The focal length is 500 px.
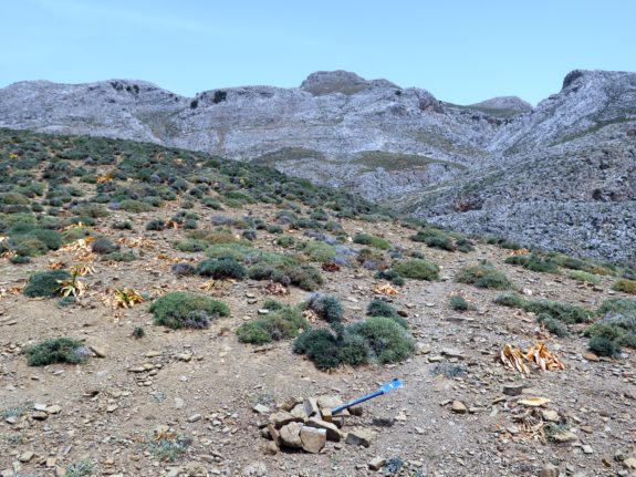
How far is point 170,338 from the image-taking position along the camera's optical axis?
9810 millimetres

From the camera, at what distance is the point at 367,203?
1448 inches

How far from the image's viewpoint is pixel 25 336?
9310 mm

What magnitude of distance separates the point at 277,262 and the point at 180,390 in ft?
21.6

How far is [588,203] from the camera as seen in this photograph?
37.7m

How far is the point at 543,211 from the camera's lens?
122 feet

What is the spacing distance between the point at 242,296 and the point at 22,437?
611 cm

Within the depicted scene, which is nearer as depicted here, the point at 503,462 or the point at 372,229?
the point at 503,462

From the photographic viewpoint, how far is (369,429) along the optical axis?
7.45 meters

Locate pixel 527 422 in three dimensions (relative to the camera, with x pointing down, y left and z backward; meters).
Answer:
(2.76, -3.14, -7.60)

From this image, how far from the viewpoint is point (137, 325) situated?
1020 centimetres

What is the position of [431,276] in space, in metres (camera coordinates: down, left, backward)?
(1.21, -3.67, -16.20)

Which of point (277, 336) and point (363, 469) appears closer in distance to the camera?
point (363, 469)

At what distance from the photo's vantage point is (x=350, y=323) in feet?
36.8

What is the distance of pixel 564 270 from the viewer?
19.4 metres

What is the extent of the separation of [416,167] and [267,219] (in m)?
55.3

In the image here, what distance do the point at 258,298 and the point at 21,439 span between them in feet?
20.4

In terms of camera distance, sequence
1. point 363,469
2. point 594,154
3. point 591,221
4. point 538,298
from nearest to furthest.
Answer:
point 363,469
point 538,298
point 591,221
point 594,154

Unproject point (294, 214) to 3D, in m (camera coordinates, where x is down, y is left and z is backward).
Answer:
(-1.18, 1.14, -24.18)

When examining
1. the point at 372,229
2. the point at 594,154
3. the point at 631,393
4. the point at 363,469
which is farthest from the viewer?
the point at 594,154

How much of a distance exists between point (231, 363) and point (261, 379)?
0.79 meters

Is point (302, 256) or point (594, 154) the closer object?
point (302, 256)

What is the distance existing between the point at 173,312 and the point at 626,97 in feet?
270
